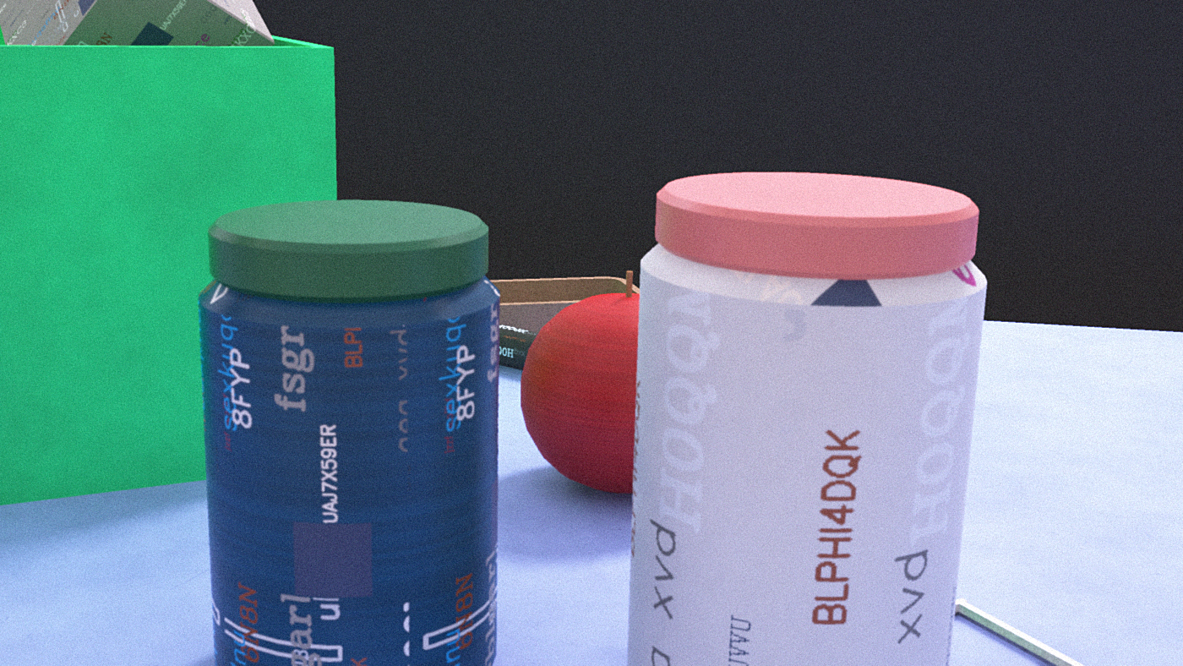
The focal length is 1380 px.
Question: What depth does the camera see the surface at (685, 565) at?
Answer: 34.9 cm

Question: Estimate depth: the jar at pixel (351, 435).
Answer: 34.4 cm

Question: Depth reading at the surface at (349, 306)?
Answer: 34.1 cm

Question: Would the surface at (210, 636) be more than 19 cm from the camera in this shot?
Answer: Yes

Question: How far away from the viewer does the surface at (809, 589) sit?
Answer: 33.6 cm

Question: Depth-wise, which is further back, the surface at (72, 238) or the surface at (402, 441)?
Answer: The surface at (72, 238)

